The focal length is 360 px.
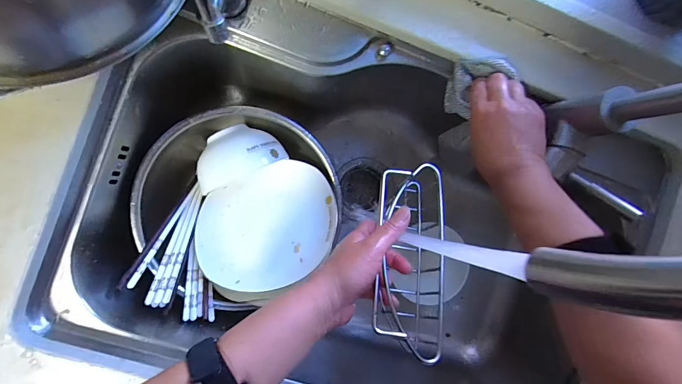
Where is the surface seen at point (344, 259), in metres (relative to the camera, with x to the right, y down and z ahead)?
(0.003, 0.064, 0.337)

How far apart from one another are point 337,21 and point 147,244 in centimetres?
36.6

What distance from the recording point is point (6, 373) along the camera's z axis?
0.36m

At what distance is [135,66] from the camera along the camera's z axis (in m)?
0.40

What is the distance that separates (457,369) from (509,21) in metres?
0.56

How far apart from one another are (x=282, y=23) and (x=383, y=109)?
27.2 cm

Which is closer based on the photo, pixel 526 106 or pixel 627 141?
pixel 526 106

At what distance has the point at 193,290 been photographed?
0.47 metres

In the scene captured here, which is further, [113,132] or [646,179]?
[646,179]

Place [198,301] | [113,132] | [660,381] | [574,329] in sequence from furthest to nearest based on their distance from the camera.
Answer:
[198,301] → [113,132] → [574,329] → [660,381]

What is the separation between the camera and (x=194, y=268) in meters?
0.48

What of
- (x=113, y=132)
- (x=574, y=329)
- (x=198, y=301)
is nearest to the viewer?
(x=574, y=329)

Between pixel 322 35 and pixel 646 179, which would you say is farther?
pixel 646 179

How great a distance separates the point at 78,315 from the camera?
0.40 meters

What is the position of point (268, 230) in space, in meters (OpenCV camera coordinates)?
(-0.105, 0.056, 0.514)

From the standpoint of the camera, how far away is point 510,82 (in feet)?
1.29

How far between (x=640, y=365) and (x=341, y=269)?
0.743 ft

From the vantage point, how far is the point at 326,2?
411 millimetres

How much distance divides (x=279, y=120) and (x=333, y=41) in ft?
0.43

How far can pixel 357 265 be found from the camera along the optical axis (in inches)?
12.91

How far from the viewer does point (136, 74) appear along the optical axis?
0.40 meters

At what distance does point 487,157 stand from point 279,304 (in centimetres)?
26.3

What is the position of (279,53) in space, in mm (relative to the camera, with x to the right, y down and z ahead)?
(-73, -163, 419)
